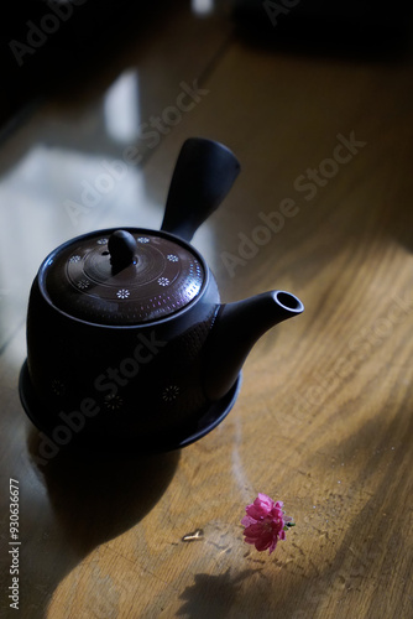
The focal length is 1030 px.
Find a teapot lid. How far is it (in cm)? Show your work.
Pixel: (123, 276)
Opposite edges: (40, 280), (205, 274)
Apparent span = sqrt((205 - 40)^2 + (280 - 274)^2) = 165 px
Physical span ≈ 8.4 cm
Depth = focal length * physical span / apparent span = 1030 * 8.4 / 165 = 52.4 cm
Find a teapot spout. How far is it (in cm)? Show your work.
Pixel: (241, 336)
Opposite edges: (204, 389), (280, 290)
Apparent span = sqrt((280 - 204)^2 + (389 - 290)^2) = 125 px
Physical span ≈ 6.3 cm
Depth = focal length * physical span / apparent span = 1030 * 6.3 / 125 = 51.9 cm
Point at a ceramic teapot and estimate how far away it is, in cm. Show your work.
Pixel: (144, 326)
Opposite edges: (77, 442), (235, 157)
Apparent span = sqrt((235 - 77)^2 + (442 - 157)^2) = 326 px
Physical span ≈ 16.5 cm
Depth = focal length * physical span / apparent span = 1030 * 16.5 / 326 = 52.1 cm
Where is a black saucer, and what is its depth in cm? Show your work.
Pixel: (135, 445)
Opposite edges: (24, 407), (214, 427)
Apparent span = sqrt((214 - 24)^2 + (427 - 407)^2) = 191 px
Physical span ≈ 10.3 cm
Depth = focal length * physical span / apparent span = 1030 * 10.3 / 191 = 55.5 cm
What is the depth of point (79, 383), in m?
0.52
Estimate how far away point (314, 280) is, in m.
0.68
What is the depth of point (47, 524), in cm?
53.8
